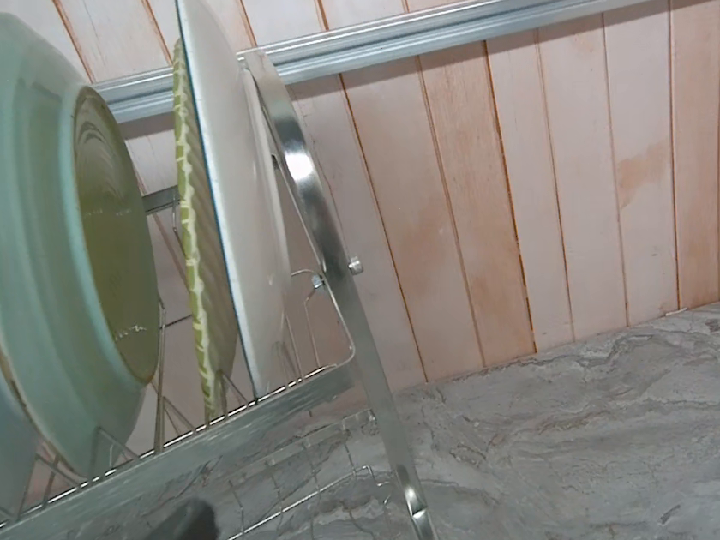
Query: What's the distance from my viewpoint to point [610, 260]?
Result: 63.1 cm
Query: Depth estimate for point [51, 429], please.
Result: 25.0 cm
Query: Give me the range from the camera to point [411, 39].
Result: 49.0 cm
Query: Please determine whether point [385, 233] is closer to the camera than point [219, 121].
Result: Nope
Query: Is point [331, 536] more than 30 cm from where the picture was taken?
Result: Yep
Query: What depth would a depth sensor at the camera report for point [216, 92]?
Result: 23.8 cm
Query: How far is it from point [331, 536] over to point [610, 260]?
Result: 39.4 cm
